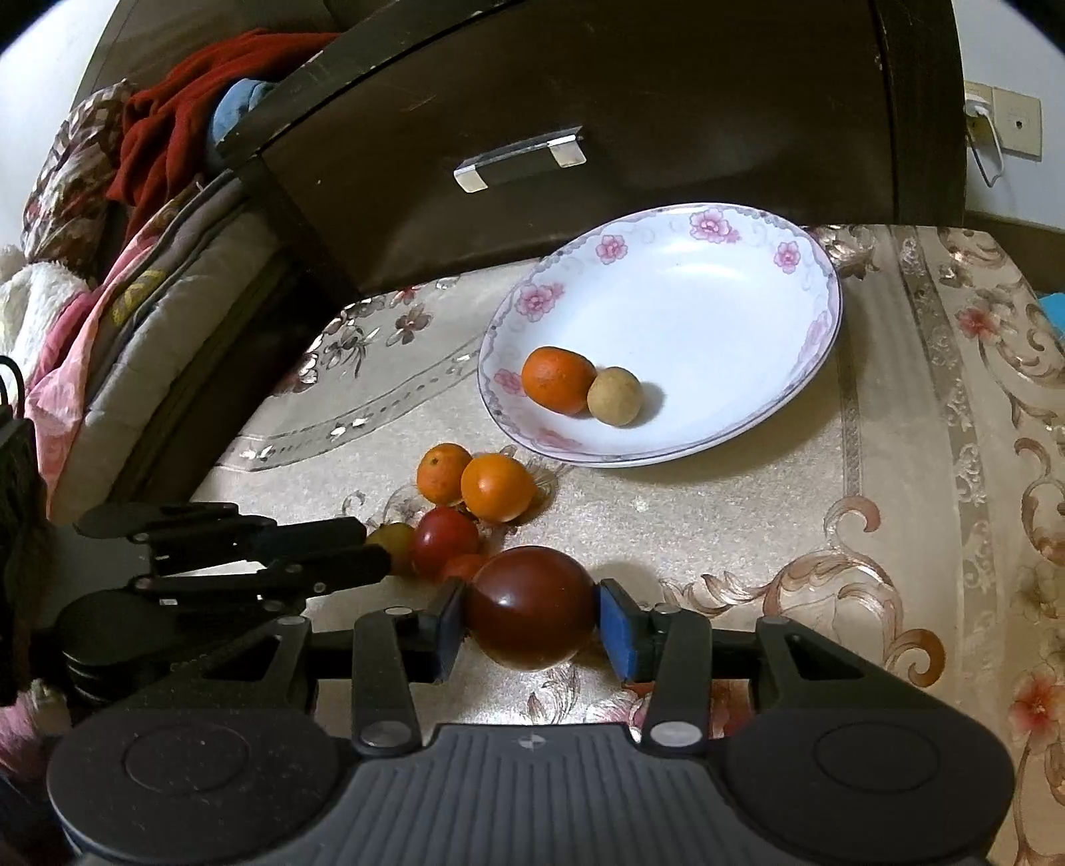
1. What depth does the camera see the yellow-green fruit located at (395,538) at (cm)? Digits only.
23.1
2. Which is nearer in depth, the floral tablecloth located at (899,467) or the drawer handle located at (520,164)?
floral tablecloth
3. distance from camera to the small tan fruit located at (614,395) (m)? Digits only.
0.209
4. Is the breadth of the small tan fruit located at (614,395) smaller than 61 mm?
yes
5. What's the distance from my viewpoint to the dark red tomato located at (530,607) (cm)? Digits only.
12.4
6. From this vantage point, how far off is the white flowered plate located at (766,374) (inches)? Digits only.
7.7
